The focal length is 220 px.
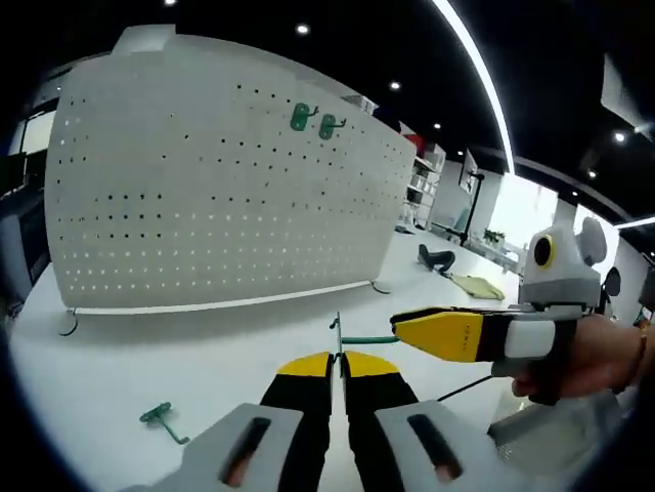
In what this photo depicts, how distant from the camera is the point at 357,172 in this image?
391 millimetres

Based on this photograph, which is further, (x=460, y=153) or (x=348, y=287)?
(x=460, y=153)

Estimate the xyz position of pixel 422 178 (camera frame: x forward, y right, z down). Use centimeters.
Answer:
(394.8, 179.9, -145.5)

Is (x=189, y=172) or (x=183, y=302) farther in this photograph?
(x=183, y=302)

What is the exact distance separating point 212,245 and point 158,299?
0.428ft

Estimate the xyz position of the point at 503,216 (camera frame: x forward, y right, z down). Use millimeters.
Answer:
(4177, 4286, -862)

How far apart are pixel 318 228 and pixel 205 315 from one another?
250 millimetres

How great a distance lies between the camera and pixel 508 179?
400.9cm

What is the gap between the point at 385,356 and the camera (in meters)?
0.317

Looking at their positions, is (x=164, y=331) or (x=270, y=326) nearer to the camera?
(x=164, y=331)

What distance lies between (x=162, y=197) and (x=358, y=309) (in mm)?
405

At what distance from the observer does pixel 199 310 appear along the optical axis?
29.8 cm

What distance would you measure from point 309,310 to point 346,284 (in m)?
0.142

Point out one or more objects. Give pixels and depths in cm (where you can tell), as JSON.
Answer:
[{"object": "black cable", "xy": [466, 386]}, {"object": "upright perforated white pegboard", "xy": [205, 194], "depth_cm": 24.6}, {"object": "white table", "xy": [154, 359]}]

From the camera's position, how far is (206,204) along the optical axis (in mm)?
253

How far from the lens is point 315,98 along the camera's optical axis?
276mm

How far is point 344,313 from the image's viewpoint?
41.2 centimetres

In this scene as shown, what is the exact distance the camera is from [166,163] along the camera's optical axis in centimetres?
19.4
